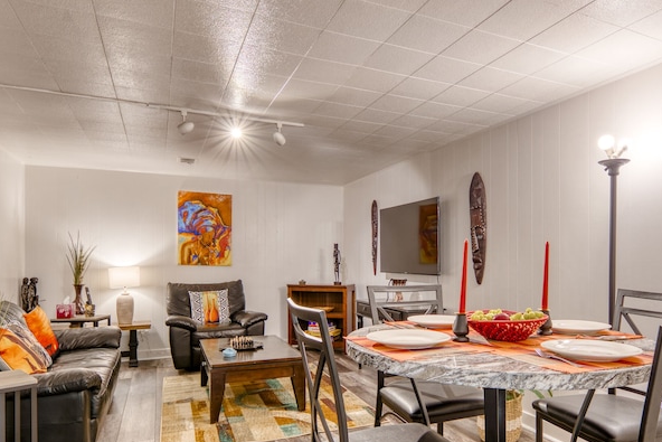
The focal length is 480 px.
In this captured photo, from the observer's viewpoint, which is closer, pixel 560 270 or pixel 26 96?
pixel 560 270

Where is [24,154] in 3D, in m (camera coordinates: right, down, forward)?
(-3.12, -0.64, 5.52)

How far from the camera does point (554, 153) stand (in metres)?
3.18

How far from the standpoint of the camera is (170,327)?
530cm

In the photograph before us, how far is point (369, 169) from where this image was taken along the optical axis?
5866 mm

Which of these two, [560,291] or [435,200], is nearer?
[560,291]

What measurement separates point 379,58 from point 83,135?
314cm

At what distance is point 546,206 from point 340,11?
1948mm

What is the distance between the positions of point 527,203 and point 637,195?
893 millimetres

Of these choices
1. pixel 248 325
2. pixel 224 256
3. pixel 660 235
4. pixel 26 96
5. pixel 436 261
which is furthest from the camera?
pixel 224 256

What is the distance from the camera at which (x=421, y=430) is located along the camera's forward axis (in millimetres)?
1575

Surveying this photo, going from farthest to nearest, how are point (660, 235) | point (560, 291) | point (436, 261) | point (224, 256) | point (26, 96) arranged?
point (224, 256) → point (436, 261) → point (26, 96) → point (560, 291) → point (660, 235)

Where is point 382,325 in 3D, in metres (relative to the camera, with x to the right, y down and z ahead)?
(0.24, 0.46, 2.05)

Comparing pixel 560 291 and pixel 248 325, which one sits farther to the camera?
pixel 248 325

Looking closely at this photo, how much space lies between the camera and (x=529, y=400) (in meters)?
3.16

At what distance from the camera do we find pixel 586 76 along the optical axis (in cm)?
273

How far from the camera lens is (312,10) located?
2218 millimetres

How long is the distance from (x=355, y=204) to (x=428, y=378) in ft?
18.5

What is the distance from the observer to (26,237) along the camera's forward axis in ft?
19.7

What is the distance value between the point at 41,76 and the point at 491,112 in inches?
114

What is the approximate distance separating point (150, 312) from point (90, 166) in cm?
187

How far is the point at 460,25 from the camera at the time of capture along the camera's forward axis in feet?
7.41

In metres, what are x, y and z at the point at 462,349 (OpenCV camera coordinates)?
(0.41, 0.40, 1.40)
